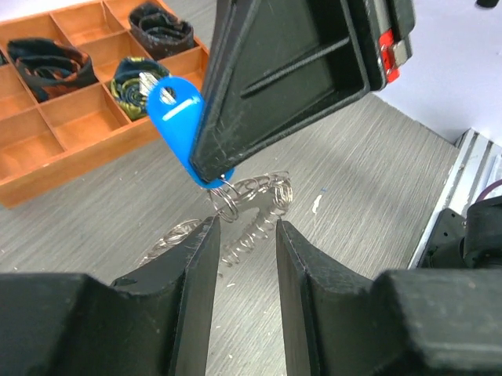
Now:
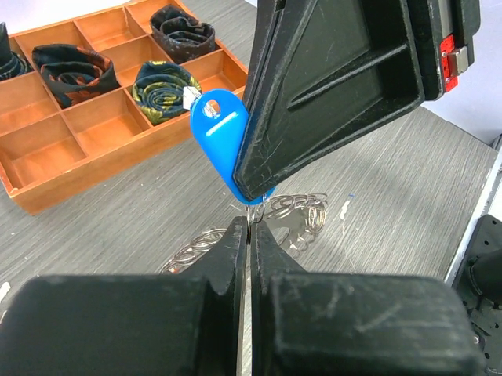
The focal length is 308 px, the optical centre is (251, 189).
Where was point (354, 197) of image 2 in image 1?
[326, 191]
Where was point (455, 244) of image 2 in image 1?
[418, 235]
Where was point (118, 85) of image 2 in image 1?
[96, 80]
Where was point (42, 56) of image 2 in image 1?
[18, 49]
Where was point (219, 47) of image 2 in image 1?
[197, 44]
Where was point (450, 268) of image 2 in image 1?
[413, 257]
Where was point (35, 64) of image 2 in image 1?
[10, 57]
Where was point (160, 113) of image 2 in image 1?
[138, 108]
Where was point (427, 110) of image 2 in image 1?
[397, 110]
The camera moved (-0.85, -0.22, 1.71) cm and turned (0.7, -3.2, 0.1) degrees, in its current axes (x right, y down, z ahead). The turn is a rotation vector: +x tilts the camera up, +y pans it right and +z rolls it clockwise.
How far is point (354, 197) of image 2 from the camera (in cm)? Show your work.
In image 1: (326, 191)
Lens distortion: small
With the camera's turn undone = (326, 191) rotated by (-0.7, 3.2, -0.1) degrees = (345, 195)
Parallax in x = 345 − 354 = -9 px, too small to triangulate
Depth ≈ 43.5 cm
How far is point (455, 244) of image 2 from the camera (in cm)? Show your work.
In image 1: (418, 235)
Lens distortion: small
With the camera's turn undone = (418, 235) rotated by (-0.7, 3.2, -0.1) degrees = (441, 240)
Parallax in x = 441 − 455 = -14 px
Pixels from centre = 441 − 251 = 190 px
Depth = (focal length × move right − pixels from centre × move ahead) ÷ parallax = (308 × (-0.85) − 190 × 1.71) ÷ (-14) = (-261.8 − 324.9) ÷ (-14) = -586.7 ÷ (-14) = 41.9 cm
